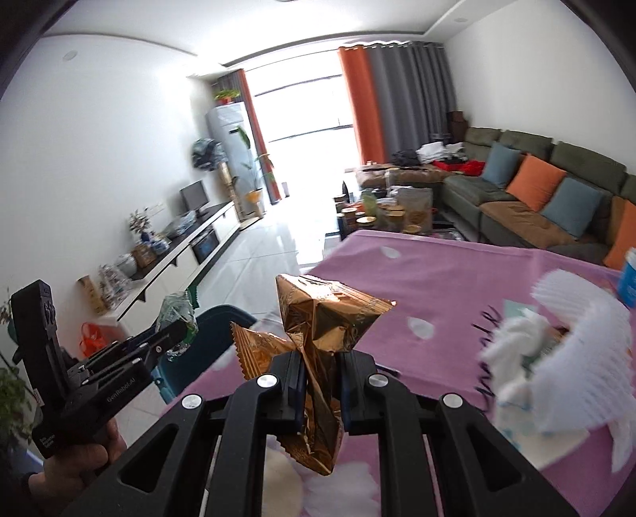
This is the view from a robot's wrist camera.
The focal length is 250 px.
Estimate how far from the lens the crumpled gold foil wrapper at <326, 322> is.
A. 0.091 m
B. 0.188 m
A. 0.091 m
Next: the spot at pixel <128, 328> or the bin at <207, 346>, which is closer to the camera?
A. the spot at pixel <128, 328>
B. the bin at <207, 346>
B. the bin at <207, 346>
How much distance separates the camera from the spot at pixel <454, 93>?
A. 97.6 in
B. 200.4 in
A. 97.6 in
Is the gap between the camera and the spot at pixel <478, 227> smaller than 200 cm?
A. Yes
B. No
A. Yes
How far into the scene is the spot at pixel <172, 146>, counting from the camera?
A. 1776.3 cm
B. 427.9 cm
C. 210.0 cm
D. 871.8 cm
C. 210.0 cm
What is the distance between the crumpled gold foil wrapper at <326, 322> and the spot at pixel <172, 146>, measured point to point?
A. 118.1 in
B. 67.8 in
A. 118.1 in
